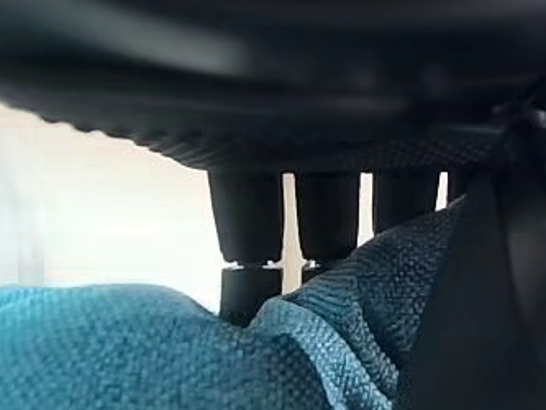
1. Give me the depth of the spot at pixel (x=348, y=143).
8.1cm.
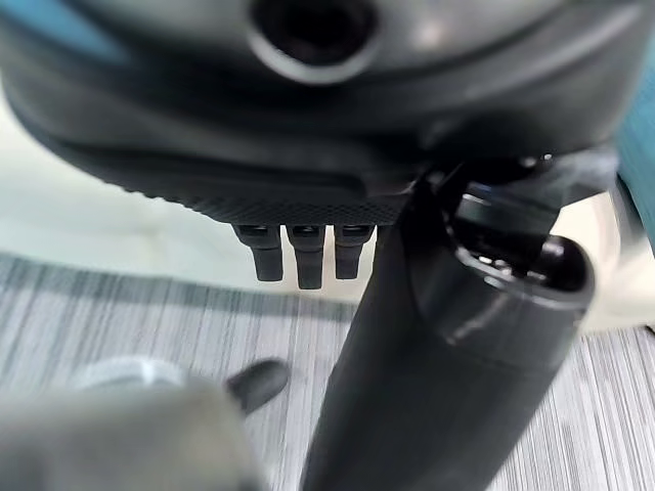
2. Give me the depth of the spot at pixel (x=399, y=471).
7.6cm.
